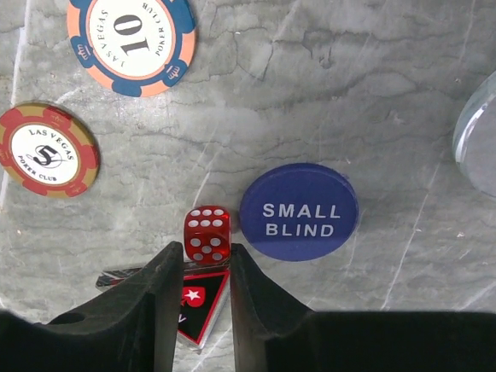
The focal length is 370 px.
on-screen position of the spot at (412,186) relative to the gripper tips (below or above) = above
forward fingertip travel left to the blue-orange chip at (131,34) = 32 millimetres
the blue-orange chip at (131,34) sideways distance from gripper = left: 22 millimetres
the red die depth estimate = 146 millimetres
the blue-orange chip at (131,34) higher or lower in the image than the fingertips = higher
